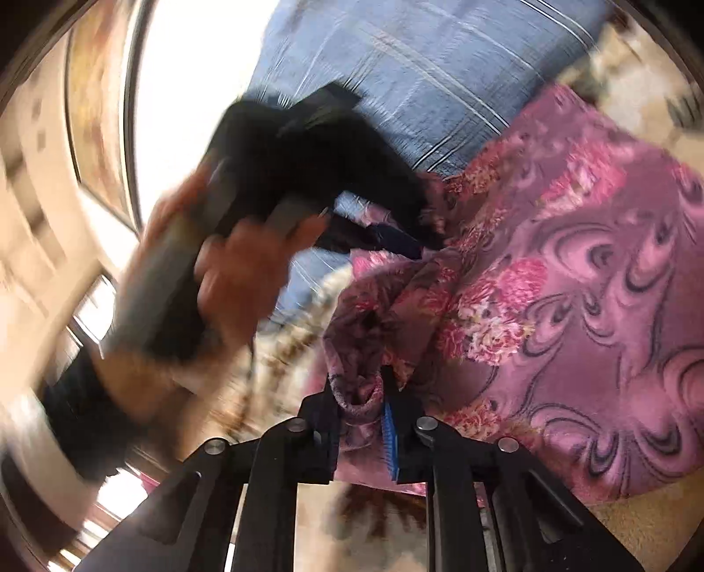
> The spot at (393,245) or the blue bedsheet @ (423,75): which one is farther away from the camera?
the blue bedsheet @ (423,75)
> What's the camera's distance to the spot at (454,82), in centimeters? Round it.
roughly 21 centimeters
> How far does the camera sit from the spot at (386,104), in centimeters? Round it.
roughly 27 centimeters
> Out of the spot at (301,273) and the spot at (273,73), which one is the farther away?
the spot at (301,273)
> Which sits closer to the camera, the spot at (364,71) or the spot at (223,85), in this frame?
the spot at (364,71)
